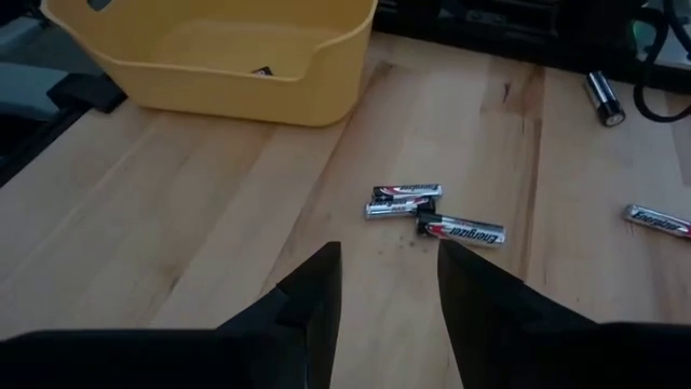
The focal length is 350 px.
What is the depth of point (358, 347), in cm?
17.7
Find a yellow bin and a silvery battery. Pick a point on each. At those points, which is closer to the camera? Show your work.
Yellow bin: pixel (184, 50), depth ~ 31.2 cm
Silvery battery: pixel (396, 192), depth ~ 22.2 cm
Depths: 22.2 < 31.2
Closer: silvery battery
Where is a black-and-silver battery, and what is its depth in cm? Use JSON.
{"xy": [598, 88], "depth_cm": 27.3}
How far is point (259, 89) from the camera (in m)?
0.229
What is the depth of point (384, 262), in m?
0.204
